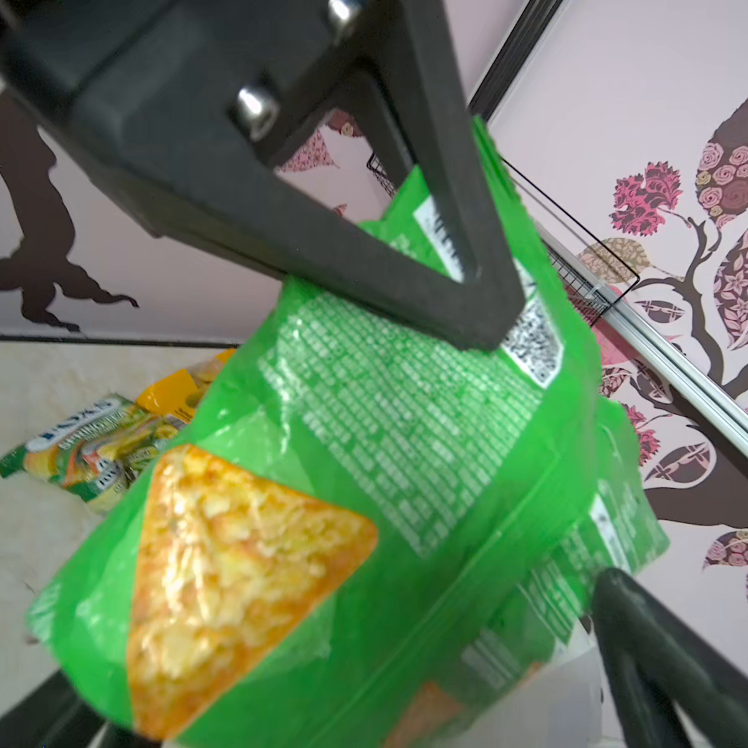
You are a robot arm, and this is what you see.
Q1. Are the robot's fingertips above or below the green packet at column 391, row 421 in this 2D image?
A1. below

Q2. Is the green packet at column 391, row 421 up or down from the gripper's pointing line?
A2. up

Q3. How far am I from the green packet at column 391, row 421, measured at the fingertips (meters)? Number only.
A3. 0.041

